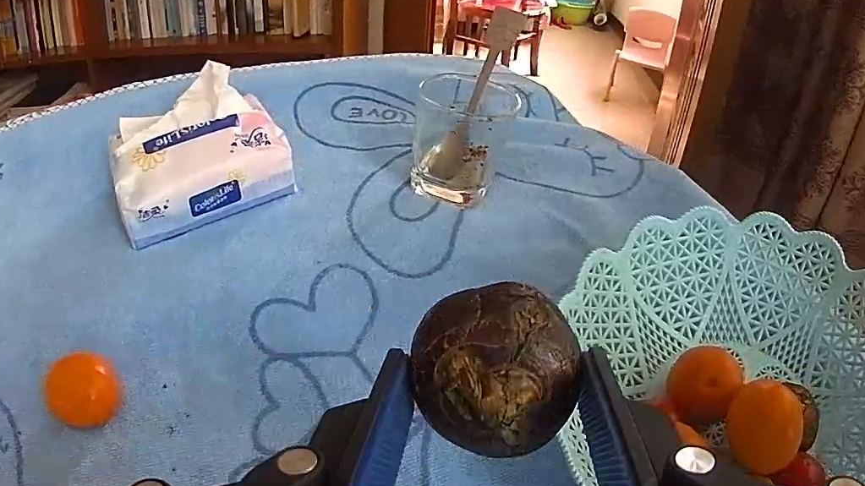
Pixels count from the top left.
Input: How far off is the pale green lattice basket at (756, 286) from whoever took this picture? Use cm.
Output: ~28.1 centimeters
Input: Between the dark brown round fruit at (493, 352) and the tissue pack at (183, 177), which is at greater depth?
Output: the tissue pack
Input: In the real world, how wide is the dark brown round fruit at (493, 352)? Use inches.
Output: ~1.4 inches
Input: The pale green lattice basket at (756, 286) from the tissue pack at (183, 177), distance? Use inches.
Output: ~14.2 inches
